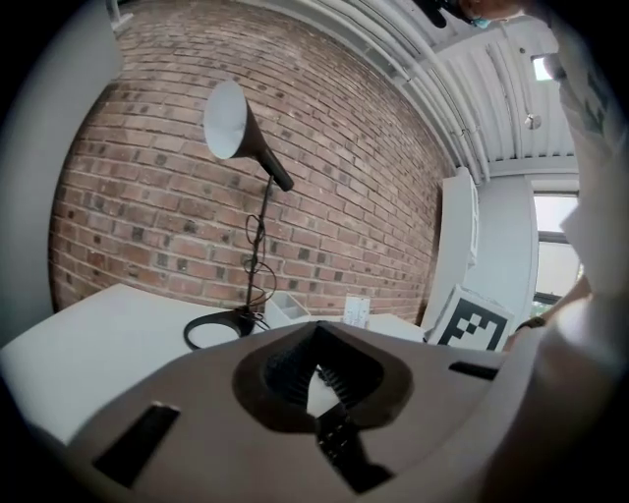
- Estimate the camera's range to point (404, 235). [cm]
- About 85.2 cm.
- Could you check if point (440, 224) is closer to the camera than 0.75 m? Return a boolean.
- False
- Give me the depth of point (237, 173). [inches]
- About 15.9 in.
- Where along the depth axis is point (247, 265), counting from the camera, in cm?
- About 44.8 cm.
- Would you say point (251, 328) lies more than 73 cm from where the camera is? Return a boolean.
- False
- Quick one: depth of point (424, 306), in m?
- About 1.140 m.
